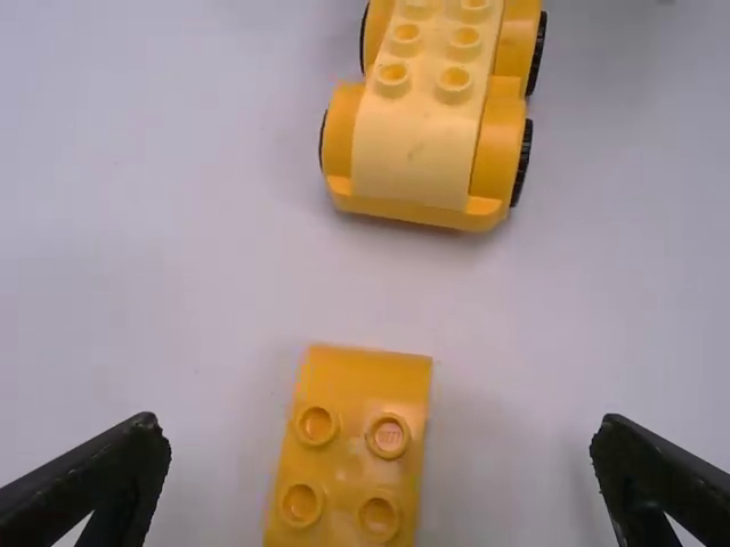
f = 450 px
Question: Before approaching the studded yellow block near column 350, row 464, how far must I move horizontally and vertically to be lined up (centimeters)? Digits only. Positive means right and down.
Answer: -0.6, 0.6

